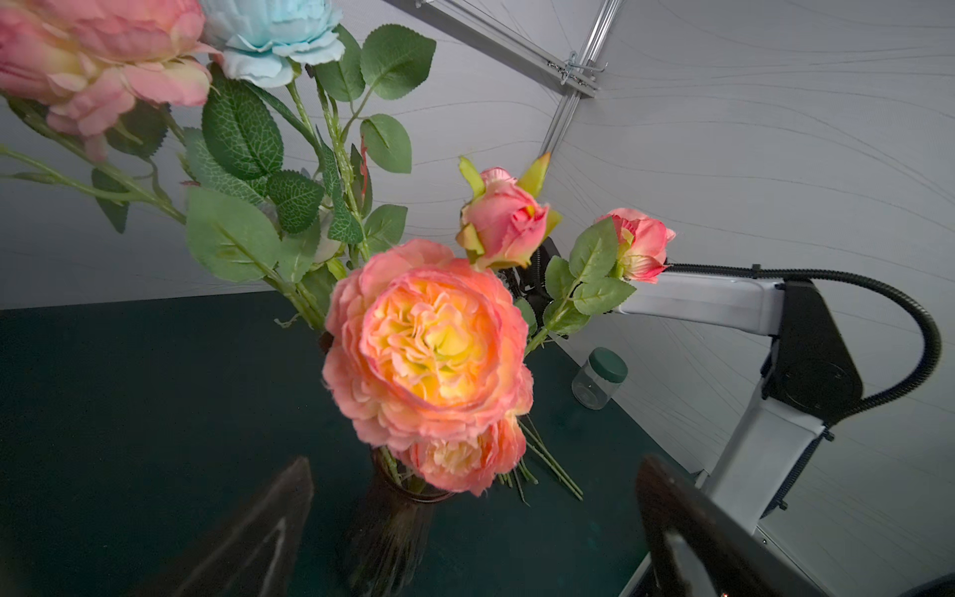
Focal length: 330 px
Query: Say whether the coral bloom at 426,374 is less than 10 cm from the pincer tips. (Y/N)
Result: Y.
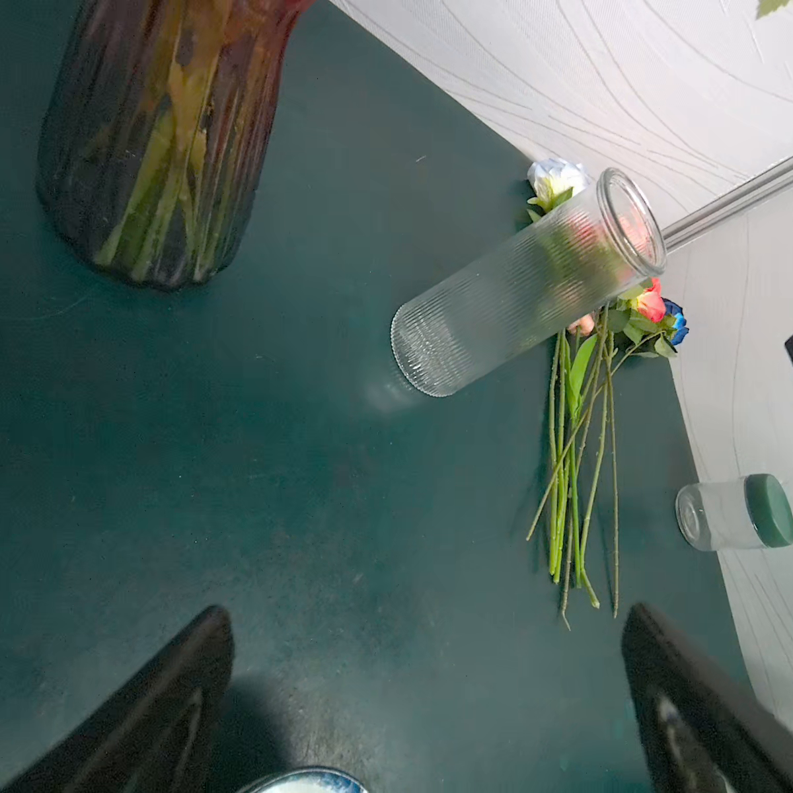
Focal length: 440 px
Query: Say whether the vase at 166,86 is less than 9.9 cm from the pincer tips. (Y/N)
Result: N.
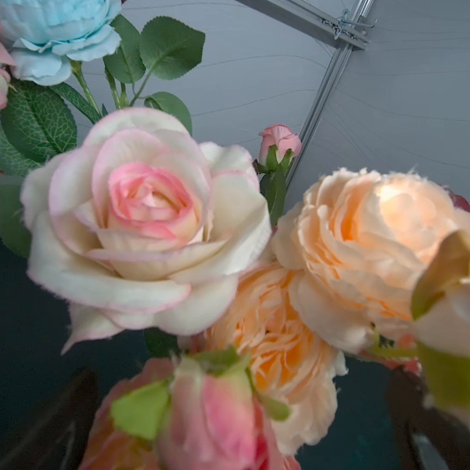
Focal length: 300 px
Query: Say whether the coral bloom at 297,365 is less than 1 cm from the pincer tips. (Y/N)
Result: N.
